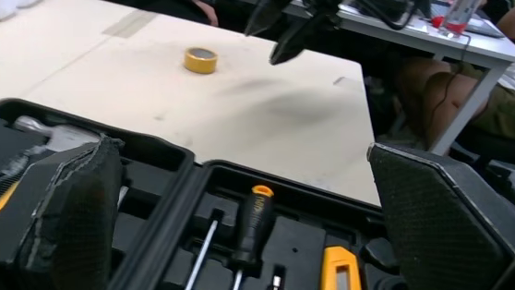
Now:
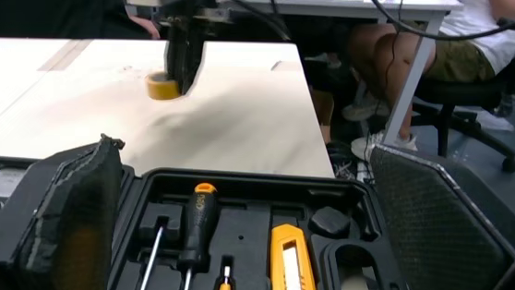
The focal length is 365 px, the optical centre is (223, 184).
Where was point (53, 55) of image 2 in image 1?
[118, 21]
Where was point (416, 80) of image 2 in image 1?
[461, 126]
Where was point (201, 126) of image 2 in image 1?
[259, 126]
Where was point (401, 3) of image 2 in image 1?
[468, 44]
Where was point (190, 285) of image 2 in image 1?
[240, 287]
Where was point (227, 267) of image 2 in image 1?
[277, 277]
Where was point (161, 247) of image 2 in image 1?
[213, 241]
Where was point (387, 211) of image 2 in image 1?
on the gripper
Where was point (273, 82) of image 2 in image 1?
[333, 96]
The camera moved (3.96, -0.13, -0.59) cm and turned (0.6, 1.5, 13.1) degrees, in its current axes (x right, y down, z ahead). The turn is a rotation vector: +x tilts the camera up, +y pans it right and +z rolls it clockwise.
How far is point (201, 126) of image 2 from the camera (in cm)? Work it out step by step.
Match in image 1: (259, 126)
Lens distortion: small
Corrected for the turn = (259, 126) rotated by (-0.6, -1.5, -13.1) degrees = (236, 124)
Parallax in x = 236 − 201 = 35 px
Pixels from centre = 236 − 223 = 13 px
Depth = (focal length × move right − pixels from centre × move ahead) / parallax = (365 × 3.96 − 13 × (-0.59)) / 35 = (1445.4 − (-7.67)) / 35 = 1453.07 / 35 = 41.5 cm
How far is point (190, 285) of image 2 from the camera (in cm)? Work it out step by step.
Match in image 1: (240, 287)
Lens distortion: small
Corrected for the turn = (240, 287) rotated by (-0.6, -1.5, -13.1) degrees = (254, 285)
Parallax in x = 254 − 190 = 64 px
Pixels from centre = 254 − 223 = 31 px
Depth = (focal length × move right − pixels from centre × move ahead) / parallax = (365 × 3.96 − 31 × (-0.59)) / 64 = (1445.4 − (-18.29)) / 64 = 1463.69 / 64 = 22.9 cm
